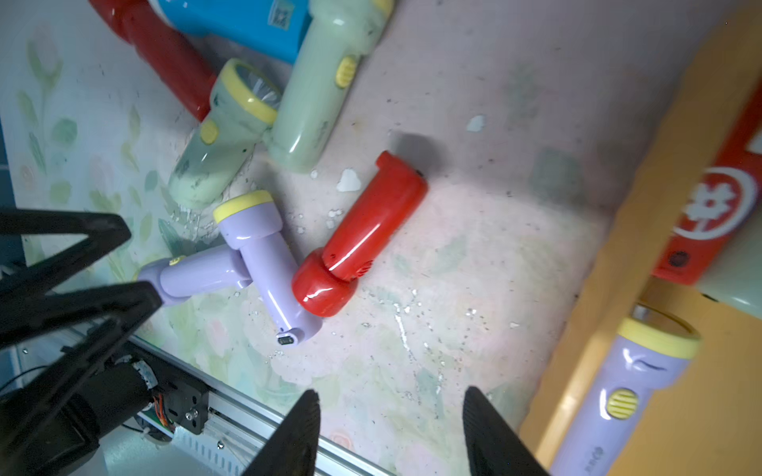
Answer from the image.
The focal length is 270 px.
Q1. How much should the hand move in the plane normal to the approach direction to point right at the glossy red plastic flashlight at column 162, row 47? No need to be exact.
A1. left 7 in; up 5 in

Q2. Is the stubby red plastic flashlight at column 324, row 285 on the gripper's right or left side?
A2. left

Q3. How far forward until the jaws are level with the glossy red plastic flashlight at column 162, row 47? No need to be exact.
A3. 7 in

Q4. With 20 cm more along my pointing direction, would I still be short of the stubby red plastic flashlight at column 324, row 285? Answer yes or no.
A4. no

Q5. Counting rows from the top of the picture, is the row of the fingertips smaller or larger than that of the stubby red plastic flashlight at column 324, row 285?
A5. larger

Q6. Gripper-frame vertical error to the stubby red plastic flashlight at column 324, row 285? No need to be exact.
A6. down 1 in

